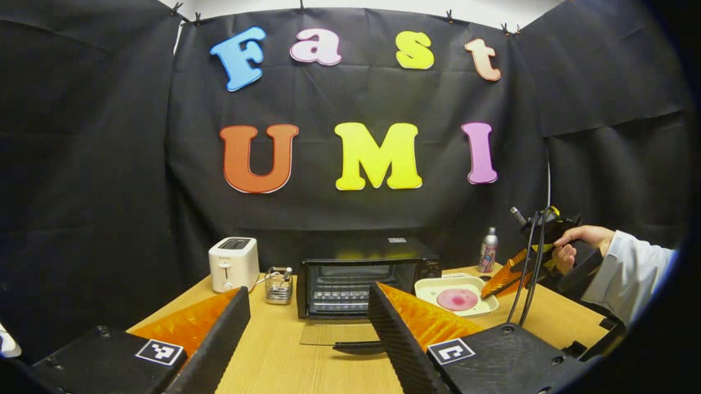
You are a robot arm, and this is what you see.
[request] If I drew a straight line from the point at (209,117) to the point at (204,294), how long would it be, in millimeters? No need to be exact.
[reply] 767mm
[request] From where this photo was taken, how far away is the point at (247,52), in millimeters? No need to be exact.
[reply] 897mm
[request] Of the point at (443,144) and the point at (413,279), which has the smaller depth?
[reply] The point at (413,279)
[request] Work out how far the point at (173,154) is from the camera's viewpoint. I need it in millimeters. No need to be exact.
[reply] 861mm
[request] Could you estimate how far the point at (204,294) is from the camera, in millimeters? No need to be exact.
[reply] 644mm
